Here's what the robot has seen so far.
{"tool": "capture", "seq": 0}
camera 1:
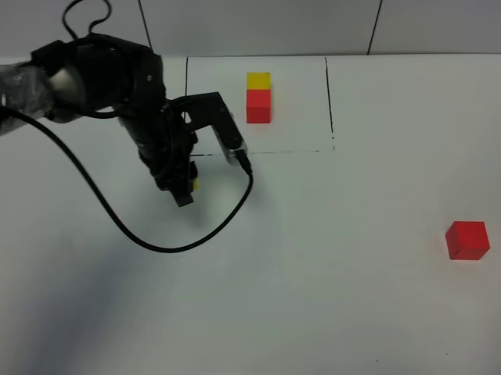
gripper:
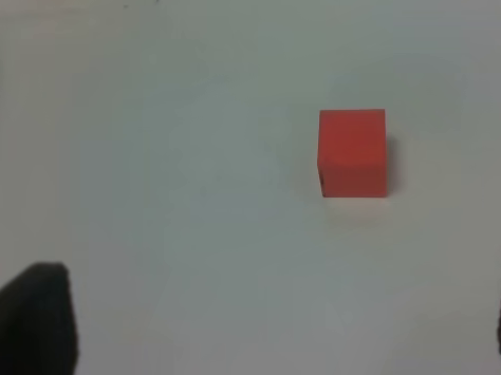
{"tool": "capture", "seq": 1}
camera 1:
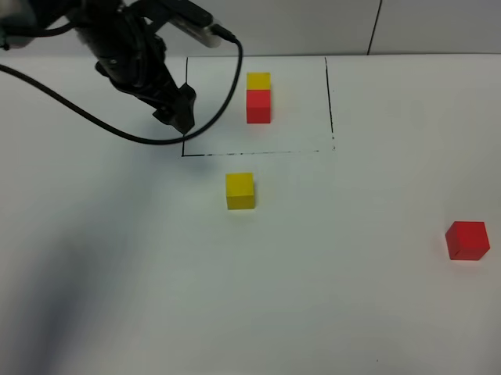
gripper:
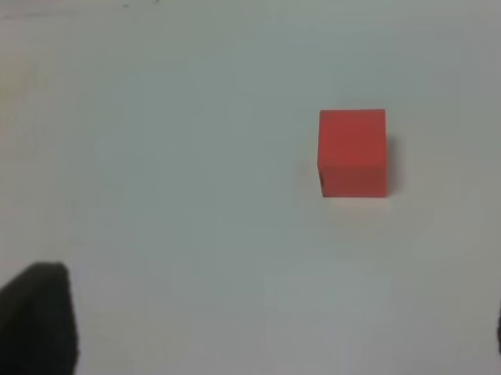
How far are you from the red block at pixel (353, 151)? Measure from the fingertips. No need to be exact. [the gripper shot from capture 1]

262 millimetres.

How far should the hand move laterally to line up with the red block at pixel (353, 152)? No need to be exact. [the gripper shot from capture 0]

59 millimetres to the right.

